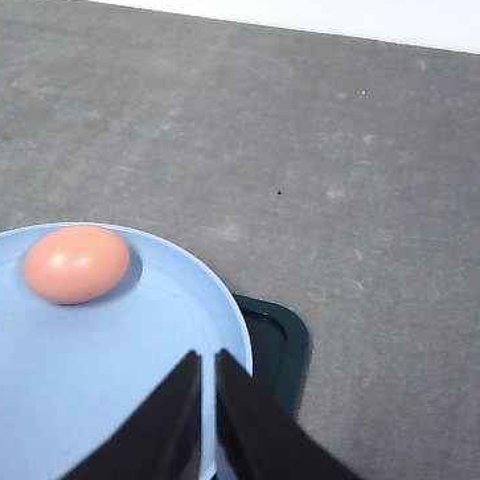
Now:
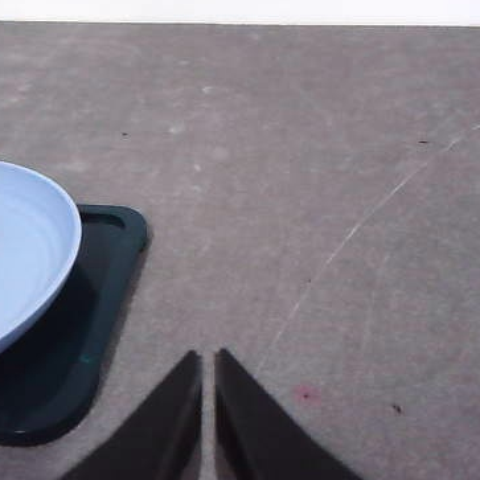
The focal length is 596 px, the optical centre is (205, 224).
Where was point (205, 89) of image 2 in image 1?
[366, 138]
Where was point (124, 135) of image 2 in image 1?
[280, 195]
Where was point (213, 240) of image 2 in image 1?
[378, 365]
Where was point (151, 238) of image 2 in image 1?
[311, 351]
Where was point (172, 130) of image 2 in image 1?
[330, 194]
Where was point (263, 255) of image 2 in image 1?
[435, 400]
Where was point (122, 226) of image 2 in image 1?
[283, 334]
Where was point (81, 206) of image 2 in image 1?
[240, 301]
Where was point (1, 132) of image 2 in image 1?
[154, 172]
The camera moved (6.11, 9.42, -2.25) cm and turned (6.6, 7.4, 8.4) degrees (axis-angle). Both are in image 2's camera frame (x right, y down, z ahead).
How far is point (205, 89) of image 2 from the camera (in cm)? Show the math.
Same point in image 1: (366, 138)
Lens distortion: small
Without the rotation = (366, 138) rotated by (-6.6, -7.4, -8.4) degrees = (276, 192)
Parallax in y = 192 - 89 = 103 px
Pixels from centre = 192 - 224 = -32 px
Depth = (focal length · move down - pixels from centre · move ahead) / parallax = (596 · 9.42 - (-32) · (-2.25)) / 103 = (5614.32 - 72) / 103 = 5542.32 / 103 = 53.8 cm
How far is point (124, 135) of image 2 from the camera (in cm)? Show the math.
Same point in image 1: (280, 195)
Lens distortion: small
Without the rotation = (280, 195) rotated by (-6.6, -7.4, -8.4) degrees = (203, 259)
Parallax in y = 259 - 135 = 124 px
Pixels from centre = 259 - 224 = 35 px
Depth = (focal length · move down - pixels from centre · move ahead) / parallax = (596 · 9.42 - 35 · (-2.25)) / 124 = (5614.32 - (-78.75)) / 124 = 5693.07 / 124 = 45.9 cm
